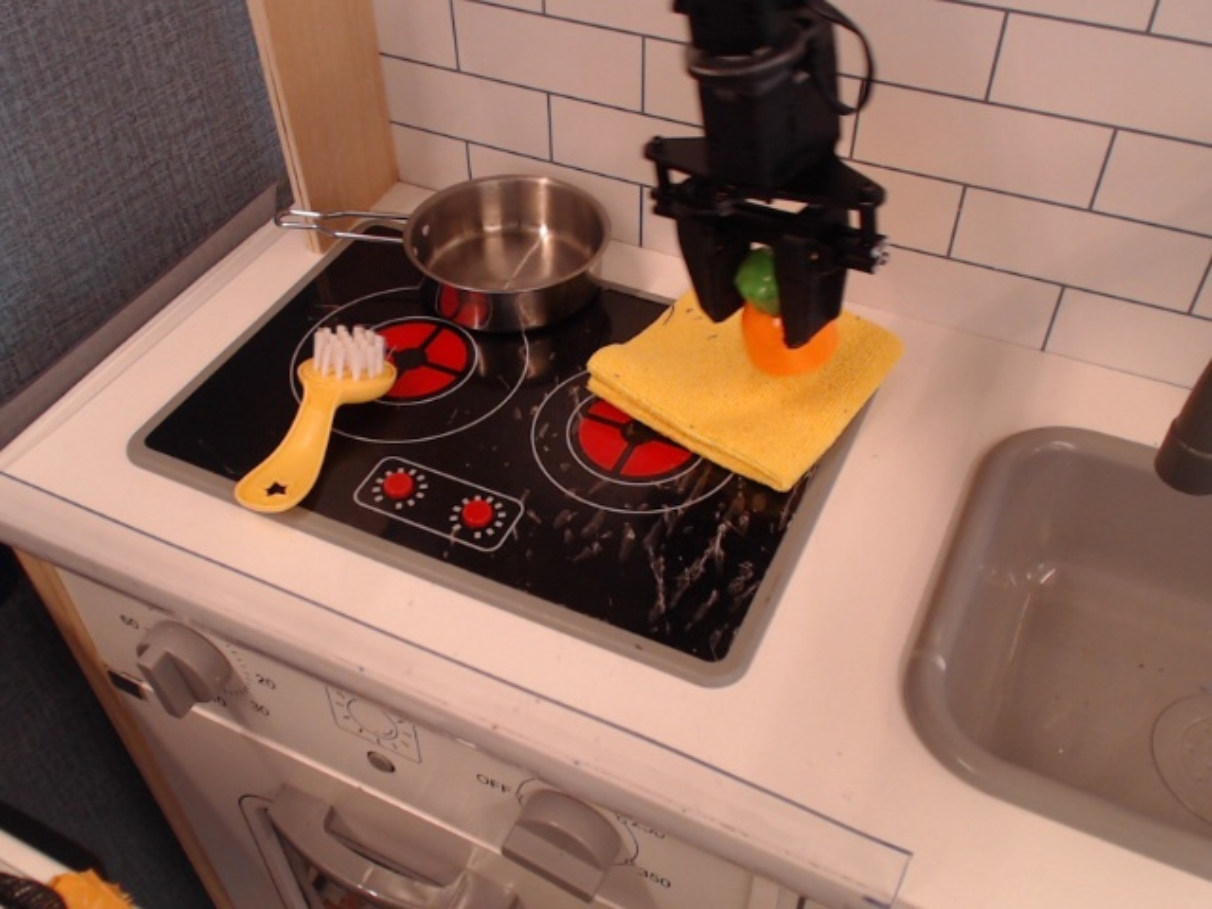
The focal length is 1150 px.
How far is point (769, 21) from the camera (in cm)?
36.7
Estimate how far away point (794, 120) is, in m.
0.397
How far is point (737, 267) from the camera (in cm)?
45.7
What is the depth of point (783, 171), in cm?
40.2
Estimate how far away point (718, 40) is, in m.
0.376
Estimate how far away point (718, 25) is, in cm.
37.2
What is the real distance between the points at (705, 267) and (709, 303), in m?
0.016
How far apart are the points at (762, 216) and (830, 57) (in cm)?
5.9
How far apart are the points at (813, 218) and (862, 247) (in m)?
0.020
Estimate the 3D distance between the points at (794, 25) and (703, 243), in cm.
8.4
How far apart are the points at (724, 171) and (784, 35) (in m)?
0.050
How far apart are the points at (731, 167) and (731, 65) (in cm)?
4.1
